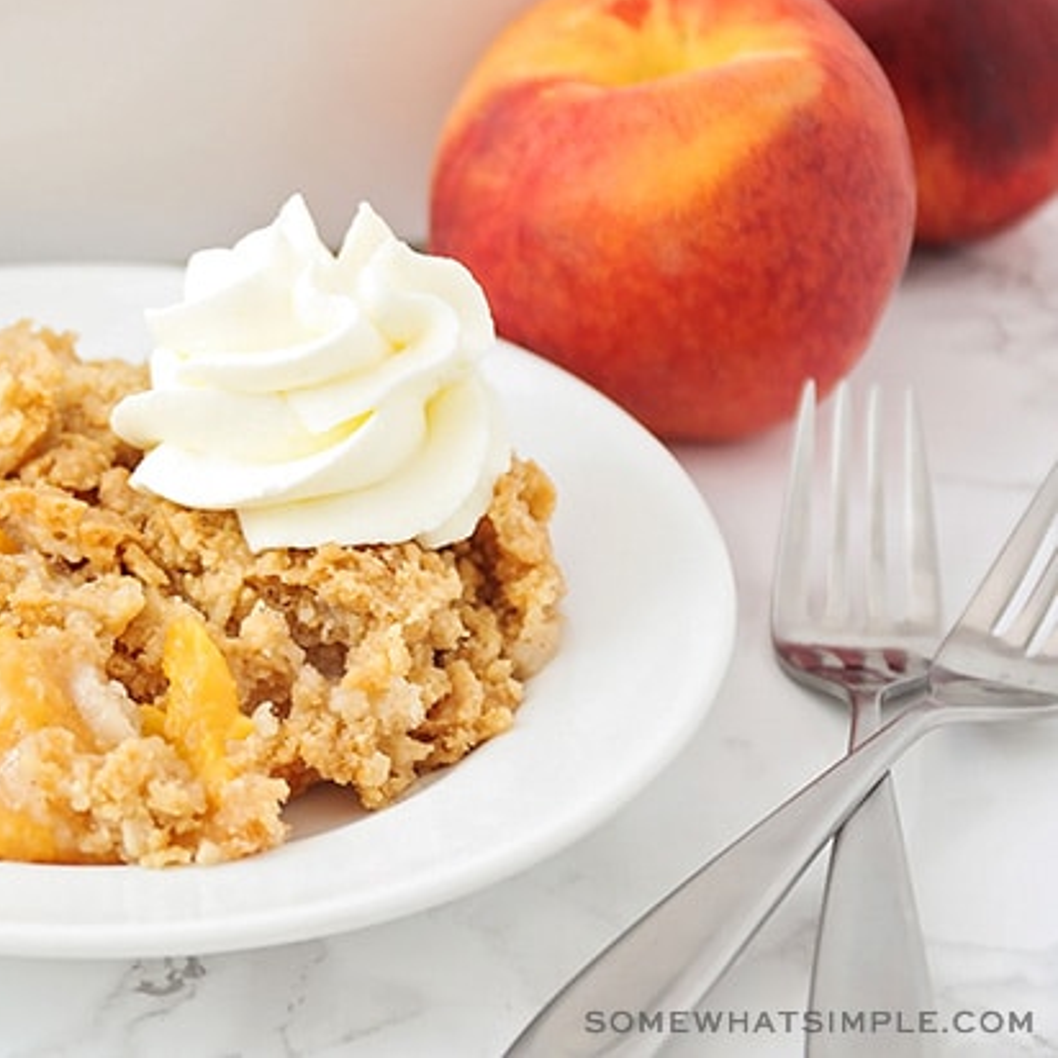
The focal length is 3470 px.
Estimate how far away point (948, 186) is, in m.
0.650
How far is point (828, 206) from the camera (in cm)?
58.2
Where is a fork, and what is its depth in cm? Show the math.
Pixel: (864, 666)
Opposite edges: (843, 389), (874, 1046)
Span in pixels = √((874 - 843)² + (1046 - 389)²) = 658 px
Actual span ≈ 10.3 cm
Distance from the camera = focal length × actual span / span in pixels = 3470 × 10.3 / 658 = 54.3 cm
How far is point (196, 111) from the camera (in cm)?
63.3
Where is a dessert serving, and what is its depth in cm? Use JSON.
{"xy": [137, 563], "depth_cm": 51.5}
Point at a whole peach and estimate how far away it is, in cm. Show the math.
Pixel: (681, 191)
Opposite edges: (517, 21), (851, 365)
Span in pixels = √((851 - 517)² + (365 - 21)²) = 479 px
Actual span ≈ 8.1 cm
Distance from the camera = focal length × actual span / span in pixels = 3470 × 8.1 / 479 = 58.7 cm
